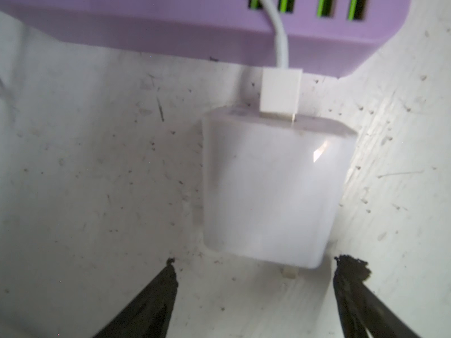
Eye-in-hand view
1. For an observer way out past the white USB connector at (x=281, y=90) and the prong stub at (x=290, y=273), facing the camera, which would be the foreground object, the white USB connector at (x=281, y=90) or the prong stub at (x=290, y=273)?
The prong stub.
2. If this picture were rotated 90 degrees counterclockwise, which of the prong stub at (x=290, y=273) or the purple power strip at (x=188, y=28) would be further left?
The purple power strip.
3. From the camera's view, would pushing the prong stub at (x=290, y=273) on its right side make it slide toward the purple power strip at (x=188, y=28)?
Yes.
4. Does a tool sliding straight from the prong stub at (x=290, y=273) to the purple power strip at (x=188, y=28) move toward the image's right edge?
No.
5. Ranking the objects by how close they appear to the image's bottom edge, closest first, does the prong stub at (x=290, y=273) rank above the purple power strip at (x=188, y=28)?
Yes.
6. If both were identical tools, which would look larger to this wrist camera, the purple power strip at (x=188, y=28) or the prong stub at (x=290, y=273)?
The purple power strip.
